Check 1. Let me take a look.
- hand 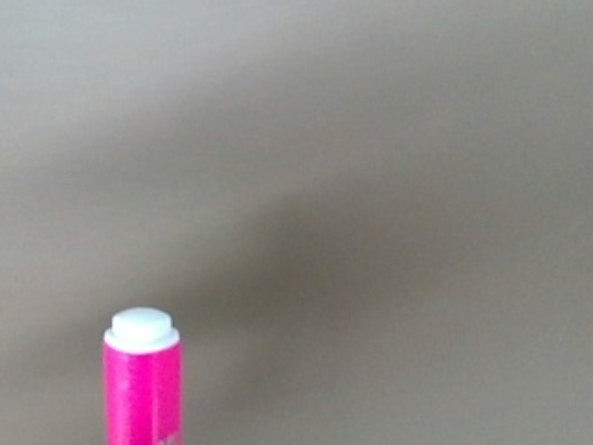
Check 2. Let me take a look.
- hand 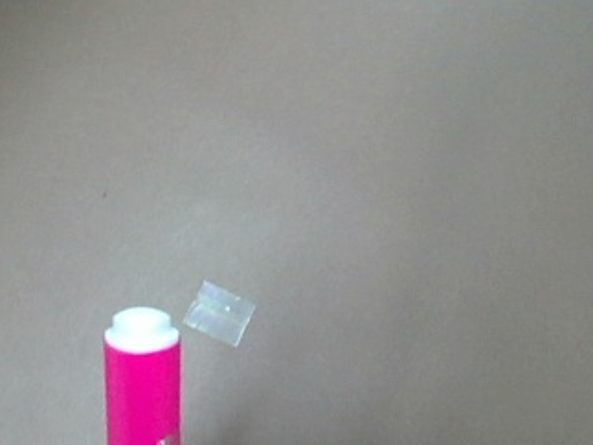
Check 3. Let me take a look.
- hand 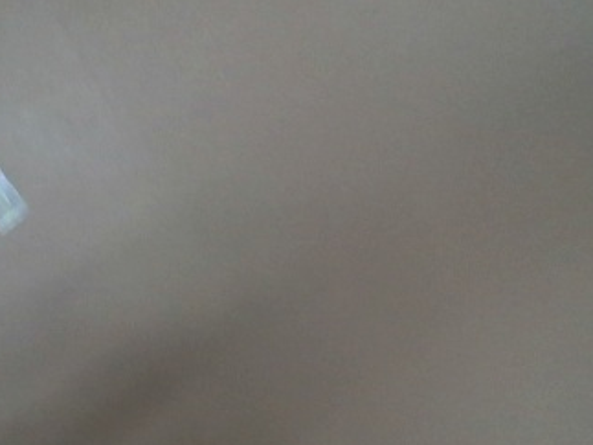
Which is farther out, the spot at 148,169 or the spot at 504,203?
spot at 504,203
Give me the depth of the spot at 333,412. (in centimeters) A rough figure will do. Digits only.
47
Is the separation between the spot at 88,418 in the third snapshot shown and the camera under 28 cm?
Nope.
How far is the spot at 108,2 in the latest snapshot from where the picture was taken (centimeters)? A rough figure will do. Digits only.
42
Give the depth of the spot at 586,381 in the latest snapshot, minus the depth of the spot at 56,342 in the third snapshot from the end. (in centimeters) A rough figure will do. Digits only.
23
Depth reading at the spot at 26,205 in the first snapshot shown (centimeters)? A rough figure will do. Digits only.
29
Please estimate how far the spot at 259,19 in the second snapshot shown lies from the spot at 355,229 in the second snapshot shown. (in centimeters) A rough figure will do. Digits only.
12
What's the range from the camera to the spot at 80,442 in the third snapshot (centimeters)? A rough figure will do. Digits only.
41
